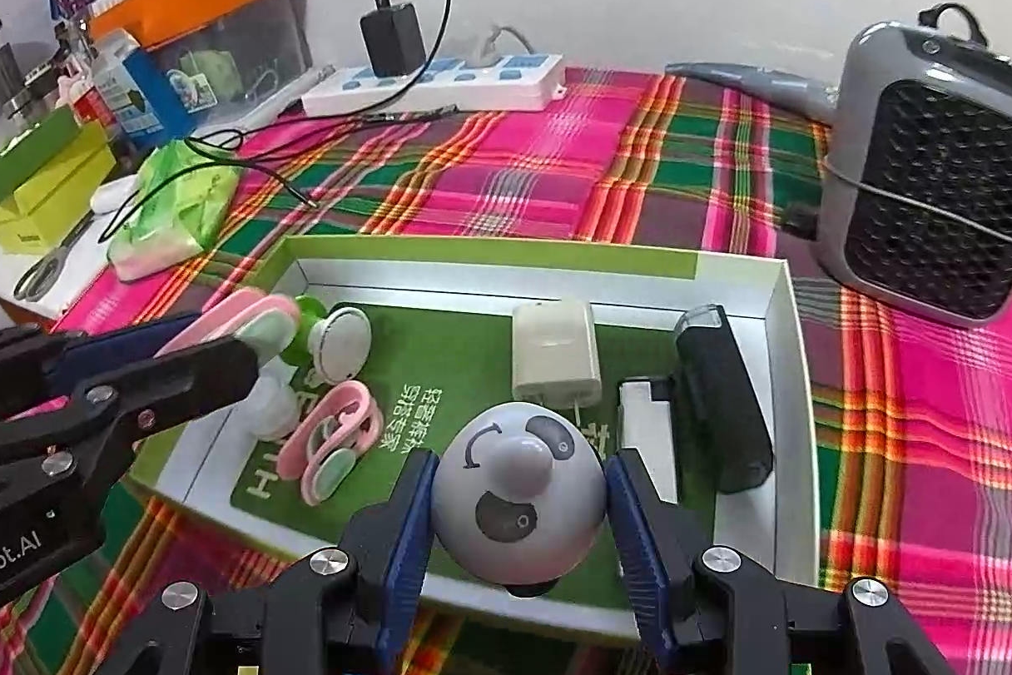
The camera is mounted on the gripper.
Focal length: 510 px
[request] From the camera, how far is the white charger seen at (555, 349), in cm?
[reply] The white charger seen at (555, 349) has a depth from the camera of 18.9 centimeters.
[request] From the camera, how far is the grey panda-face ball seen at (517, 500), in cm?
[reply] The grey panda-face ball seen at (517, 500) has a depth from the camera of 10.2 centimeters.
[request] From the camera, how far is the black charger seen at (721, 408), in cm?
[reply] The black charger seen at (721, 408) has a depth from the camera of 15.7 centimeters.
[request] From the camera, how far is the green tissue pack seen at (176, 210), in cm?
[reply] The green tissue pack seen at (176, 210) has a depth from the camera of 29.7 centimeters.
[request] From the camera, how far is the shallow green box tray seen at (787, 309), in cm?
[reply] The shallow green box tray seen at (787, 309) has a depth from the camera of 17.3 centimeters.
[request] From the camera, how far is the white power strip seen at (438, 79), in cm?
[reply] The white power strip seen at (438, 79) has a depth from the camera of 39.8 centimeters.
